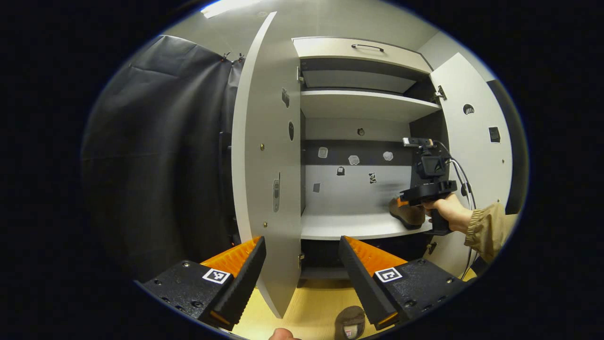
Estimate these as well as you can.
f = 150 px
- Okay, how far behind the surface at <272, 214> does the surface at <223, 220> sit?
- The surface at <223, 220> is farther by 0.462m.
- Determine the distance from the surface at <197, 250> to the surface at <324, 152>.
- Straight line: 0.755m.
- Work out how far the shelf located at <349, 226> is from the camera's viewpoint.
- Roughly 0.415m.
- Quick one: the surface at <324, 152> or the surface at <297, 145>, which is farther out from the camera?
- The surface at <324, 152> lies farther out.
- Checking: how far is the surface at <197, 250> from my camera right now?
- About 0.453m from the camera.
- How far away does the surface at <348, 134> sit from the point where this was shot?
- I'd estimate 0.601m.
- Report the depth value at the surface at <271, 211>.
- About 0.182m from the camera.
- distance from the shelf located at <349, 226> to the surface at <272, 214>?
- My estimate is 0.319m.
